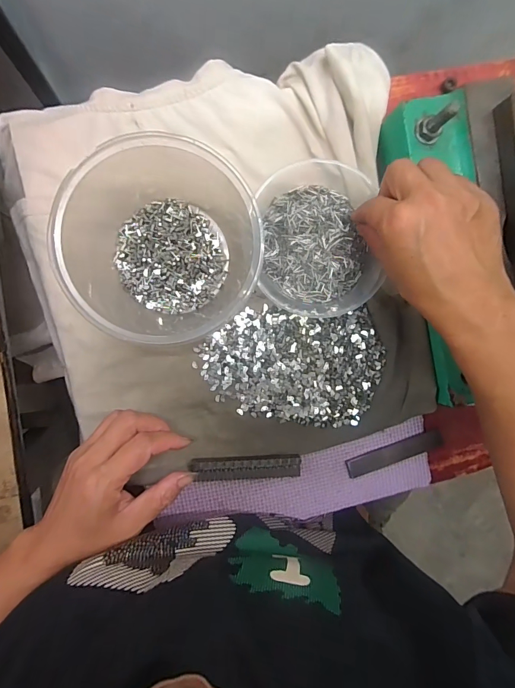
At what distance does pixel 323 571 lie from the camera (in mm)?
278

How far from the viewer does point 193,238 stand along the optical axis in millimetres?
333

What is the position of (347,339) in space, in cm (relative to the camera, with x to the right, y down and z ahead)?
(8.3, -0.4, 34.3)

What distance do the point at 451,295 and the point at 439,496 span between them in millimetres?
1148

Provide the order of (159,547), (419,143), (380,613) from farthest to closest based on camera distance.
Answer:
(419,143), (159,547), (380,613)

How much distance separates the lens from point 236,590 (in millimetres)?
241

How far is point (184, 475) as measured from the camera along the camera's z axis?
0.288m

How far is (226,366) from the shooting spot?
1.112 feet

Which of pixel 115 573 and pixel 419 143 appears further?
pixel 419 143

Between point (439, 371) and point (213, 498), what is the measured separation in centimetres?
23.4

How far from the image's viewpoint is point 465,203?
0.233 meters

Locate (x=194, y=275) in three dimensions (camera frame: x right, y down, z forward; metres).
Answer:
(-0.056, -0.061, 0.336)

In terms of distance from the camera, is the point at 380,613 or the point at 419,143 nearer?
the point at 380,613

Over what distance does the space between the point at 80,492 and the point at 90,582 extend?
0.055 meters

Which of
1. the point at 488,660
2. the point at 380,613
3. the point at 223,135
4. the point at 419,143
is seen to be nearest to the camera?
the point at 488,660

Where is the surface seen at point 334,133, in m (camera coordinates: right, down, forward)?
(0.069, -0.188, 0.336)

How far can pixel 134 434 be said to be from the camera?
27.9 cm

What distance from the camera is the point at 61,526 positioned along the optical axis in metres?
0.263

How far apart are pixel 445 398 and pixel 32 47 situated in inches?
22.55

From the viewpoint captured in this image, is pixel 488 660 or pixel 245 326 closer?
pixel 488 660

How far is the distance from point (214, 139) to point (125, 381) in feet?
0.756

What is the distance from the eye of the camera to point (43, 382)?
47.6 cm

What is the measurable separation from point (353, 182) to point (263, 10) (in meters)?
0.349
